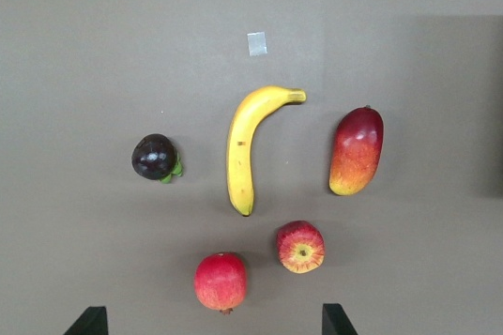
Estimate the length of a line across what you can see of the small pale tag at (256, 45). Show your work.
Physical size ≈ 3.1 cm
Endpoints: (255, 32), (258, 55)
Size in the image = sqrt((258 - 255)^2 + (55 - 32)^2) = 23 px
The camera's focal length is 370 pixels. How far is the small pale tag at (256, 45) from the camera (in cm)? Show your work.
Depth = focal length * physical size / size in the image = 370 * 3.1 / 23 = 49.9 cm
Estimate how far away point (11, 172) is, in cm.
53.8
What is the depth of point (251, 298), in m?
0.56
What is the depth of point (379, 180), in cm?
52.6
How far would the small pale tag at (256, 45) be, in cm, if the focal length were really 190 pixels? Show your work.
Depth = focal length * physical size / size in the image = 190 * 3.1 / 23 = 25.6 cm
